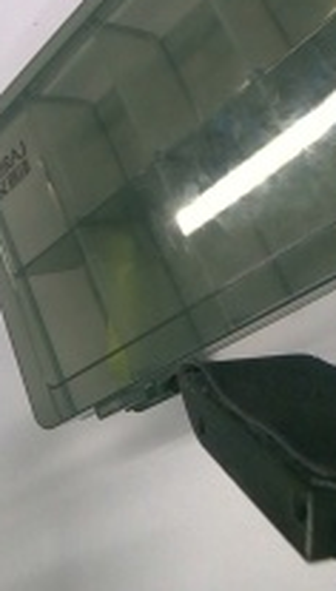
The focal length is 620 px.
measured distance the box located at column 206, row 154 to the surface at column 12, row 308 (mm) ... 113
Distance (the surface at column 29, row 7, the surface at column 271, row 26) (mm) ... 176
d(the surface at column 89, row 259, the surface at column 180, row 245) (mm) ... 44
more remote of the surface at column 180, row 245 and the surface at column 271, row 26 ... surface at column 180, row 245
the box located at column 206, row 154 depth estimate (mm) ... 197
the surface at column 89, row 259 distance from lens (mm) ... 234
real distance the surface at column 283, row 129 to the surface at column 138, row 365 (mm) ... 94
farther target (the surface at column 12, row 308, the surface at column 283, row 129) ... surface at column 12, row 308
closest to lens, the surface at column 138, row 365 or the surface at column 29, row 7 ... surface at column 138, row 365
